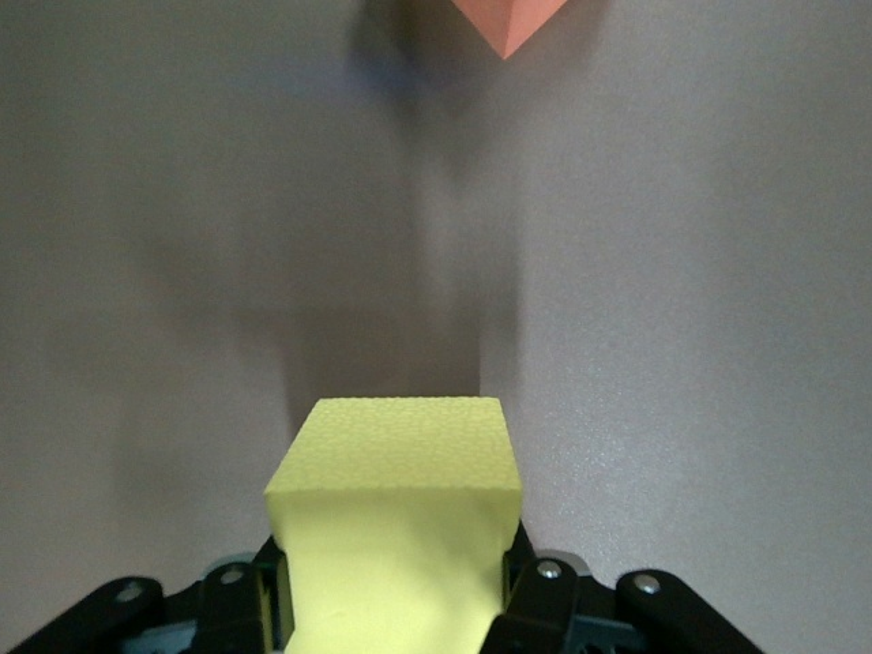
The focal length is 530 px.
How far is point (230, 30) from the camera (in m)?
0.186
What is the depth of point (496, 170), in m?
0.188
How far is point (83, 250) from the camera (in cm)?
20.0
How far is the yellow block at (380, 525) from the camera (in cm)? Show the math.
Real size ~ 5.6 cm
Opposite edges: (271, 525), (517, 525)
Size in pixels = 517 - 271 = 246 px
Distance from the camera = focal length * real size / size in pixels = 530 * 5.6 / 246 = 12.1 cm
